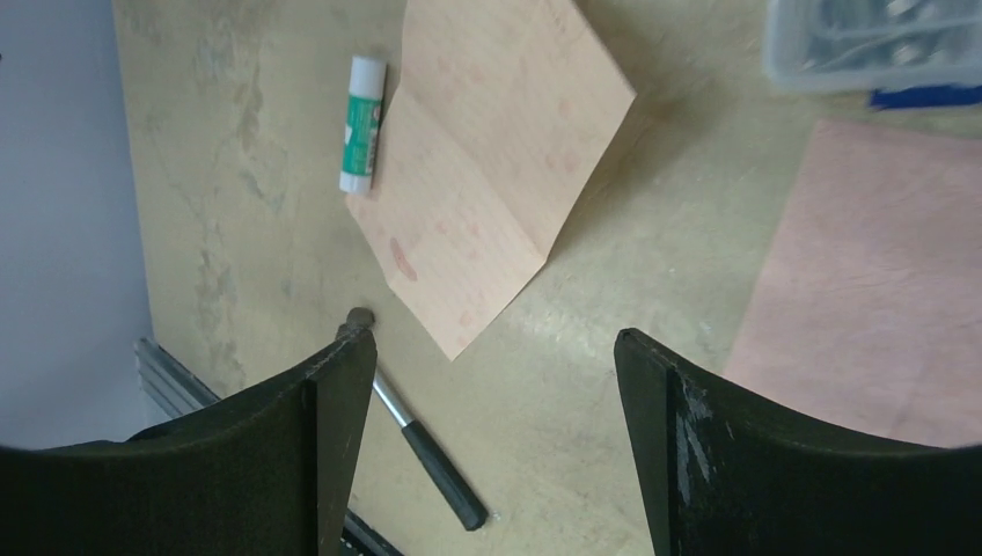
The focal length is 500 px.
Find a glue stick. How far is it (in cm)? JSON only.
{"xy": [366, 87], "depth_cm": 29.7}
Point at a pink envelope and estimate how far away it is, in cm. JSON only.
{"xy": [857, 348], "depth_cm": 18.4}
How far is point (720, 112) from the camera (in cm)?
19.7
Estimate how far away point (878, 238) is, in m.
0.17
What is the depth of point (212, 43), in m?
0.43
